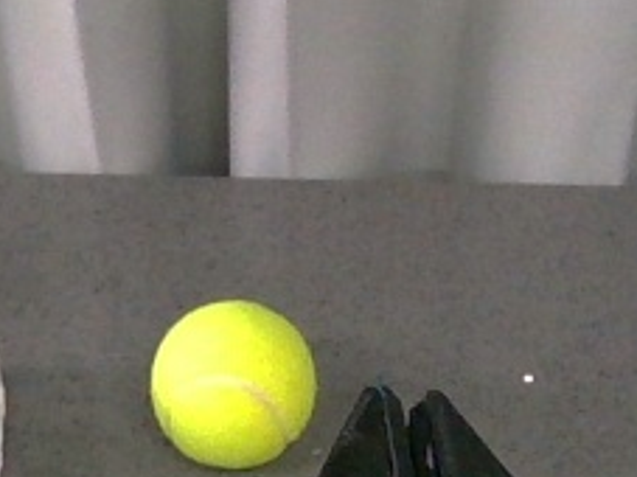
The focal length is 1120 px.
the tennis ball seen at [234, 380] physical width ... 7 centimeters
